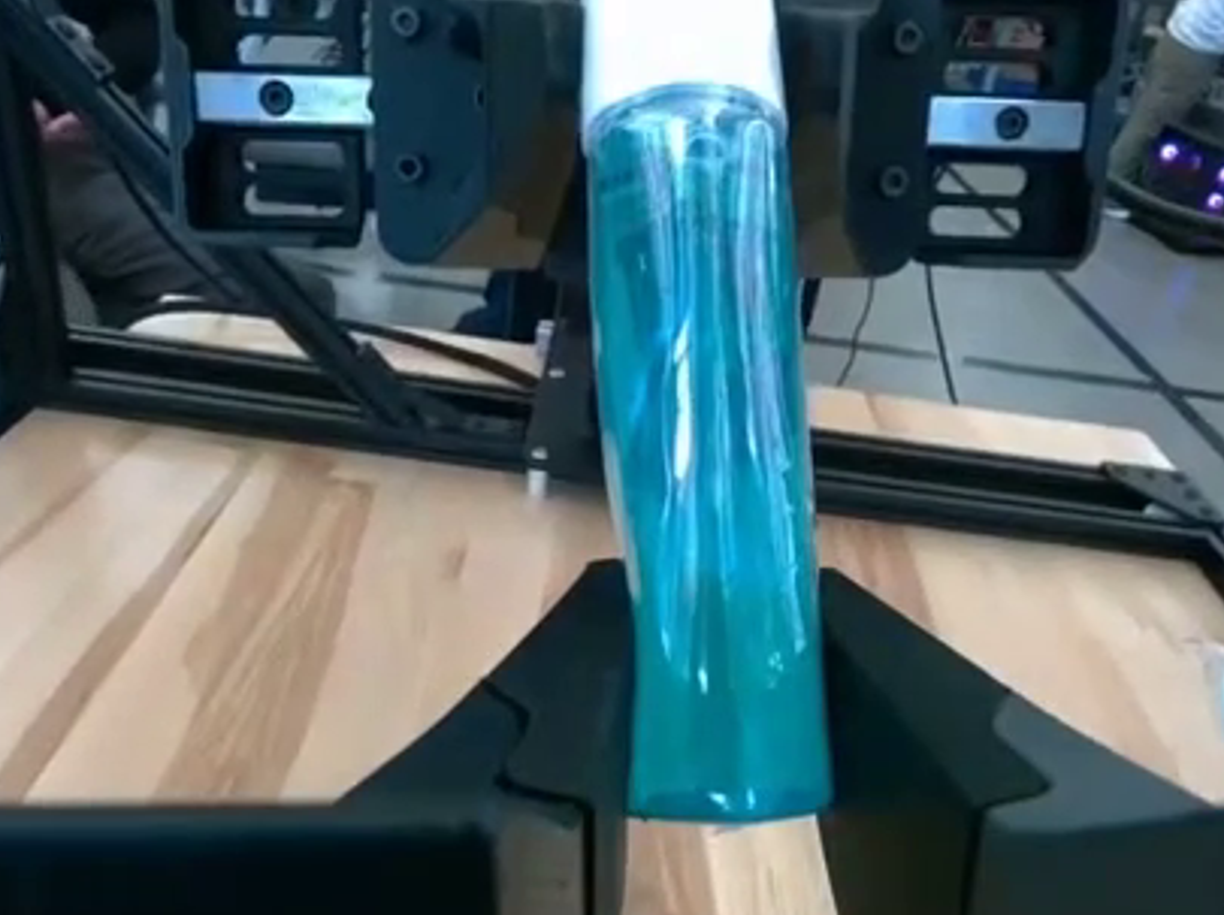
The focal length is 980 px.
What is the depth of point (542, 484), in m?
0.579
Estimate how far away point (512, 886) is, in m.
0.039
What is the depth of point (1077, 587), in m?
0.574
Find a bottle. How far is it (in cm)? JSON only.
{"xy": [687, 134], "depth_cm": 10.2}
